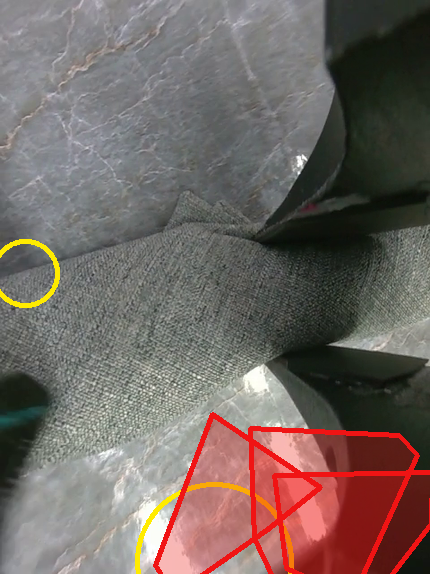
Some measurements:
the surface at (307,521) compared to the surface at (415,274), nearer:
The surface at (415,274)
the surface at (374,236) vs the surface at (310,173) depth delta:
44 millimeters
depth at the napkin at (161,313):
114 millimeters
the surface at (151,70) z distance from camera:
133 millimeters
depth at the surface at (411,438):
59 millimeters
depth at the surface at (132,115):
133 millimeters
